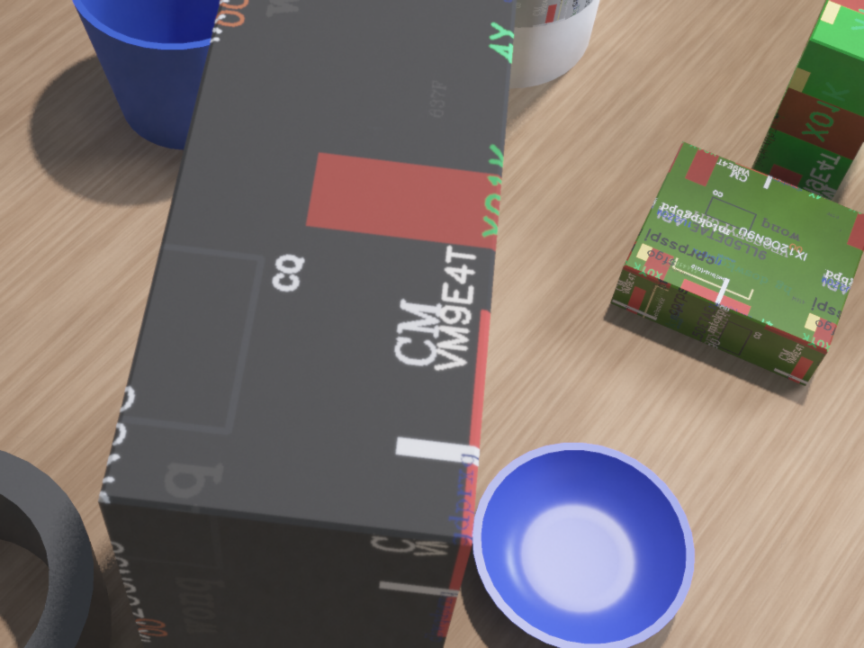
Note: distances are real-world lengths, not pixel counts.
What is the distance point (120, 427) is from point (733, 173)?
0.42 m

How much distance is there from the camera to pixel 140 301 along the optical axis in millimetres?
551

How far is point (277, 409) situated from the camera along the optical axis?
0.669ft

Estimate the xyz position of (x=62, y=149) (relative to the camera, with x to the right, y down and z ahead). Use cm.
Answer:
(-16.1, -7.6, 58.8)

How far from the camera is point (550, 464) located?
0.51 metres

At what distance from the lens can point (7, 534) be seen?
486 mm

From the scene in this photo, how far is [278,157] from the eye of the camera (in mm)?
229

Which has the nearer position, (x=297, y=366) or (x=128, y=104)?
(x=297, y=366)

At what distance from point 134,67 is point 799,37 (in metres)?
0.32

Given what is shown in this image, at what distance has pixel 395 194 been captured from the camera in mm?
227

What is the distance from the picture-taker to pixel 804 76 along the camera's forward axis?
1.794 ft

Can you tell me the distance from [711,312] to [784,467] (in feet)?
0.22

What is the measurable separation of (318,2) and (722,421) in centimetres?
34.0

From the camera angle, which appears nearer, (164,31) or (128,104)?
(128,104)

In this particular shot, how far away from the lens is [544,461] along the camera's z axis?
510 mm

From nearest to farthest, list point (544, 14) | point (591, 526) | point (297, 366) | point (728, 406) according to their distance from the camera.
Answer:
point (297, 366), point (591, 526), point (728, 406), point (544, 14)

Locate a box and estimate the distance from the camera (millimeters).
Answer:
[743, 264], 549 millimeters

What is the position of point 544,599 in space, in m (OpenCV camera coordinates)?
(0.041, 0.101, 0.493)
